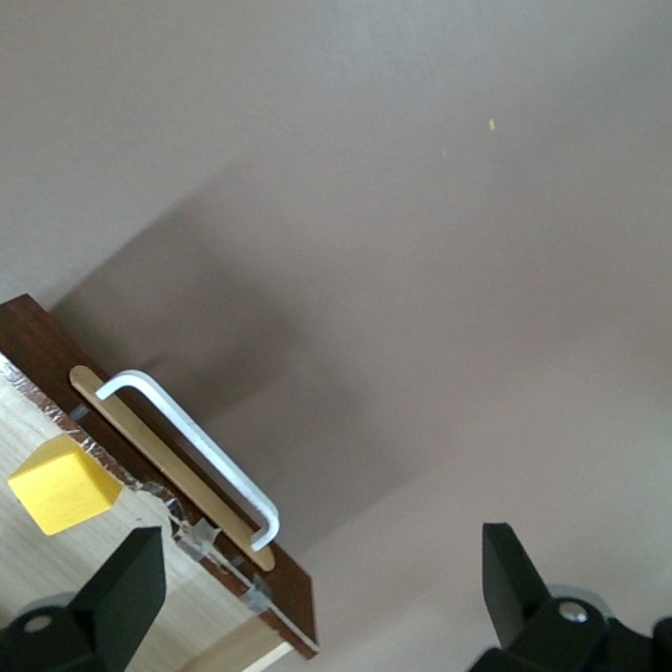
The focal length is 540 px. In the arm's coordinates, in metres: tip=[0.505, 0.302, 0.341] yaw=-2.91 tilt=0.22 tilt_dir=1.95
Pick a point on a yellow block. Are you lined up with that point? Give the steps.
Yellow block: at (62, 486)
Spot straight below the gripper: (329, 280)
Gap right in the image ≈ -0.178 m
Gap up in the image ≈ -0.095 m
Image right, in the arm's axes = (cos(yaw), sin(yaw)) = (cos(-2.91), sin(-2.91)) = (-0.973, -0.230)
Image up, in the arm's axes = (-sin(yaw), cos(yaw)) = (0.230, -0.973)
Move = gap right × image right + gap up × image up = -0.178 × (-0.973, -0.230) + (-0.095) × (0.230, -0.973) = (0.151, 0.133) m
Goal = tip + move = (0.505, 0.302) + (0.151, 0.133) = (0.656, 0.435) m
Length of the move = √(0.151² + 0.133²) = 0.201 m
Lined up (within 0.02 m)? 0.201 ≥ 0.02, so no
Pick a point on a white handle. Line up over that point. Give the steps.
White handle: at (126, 378)
Spot straight below the gripper: (329, 280)
Gap right in the image ≈ -0.134 m
Gap up in the image ≈ -0.030 m
Image right, in the arm's axes = (cos(yaw), sin(yaw)) = (cos(-2.91), sin(-2.91)) = (-0.973, -0.230)
Image up, in the arm's axes = (-sin(yaw), cos(yaw)) = (0.230, -0.973)
Move = gap right × image right + gap up × image up = -0.134 × (-0.973, -0.230) + (-0.030) × (0.230, -0.973) = (0.123, 0.060) m
Goal = tip + move = (0.505, 0.302) + (0.123, 0.060) = (0.628, 0.362) m
Length of the move = √(0.123² + 0.060²) = 0.137 m
Lined up already (within 0.02 m)? 0.137 ≥ 0.02, so no
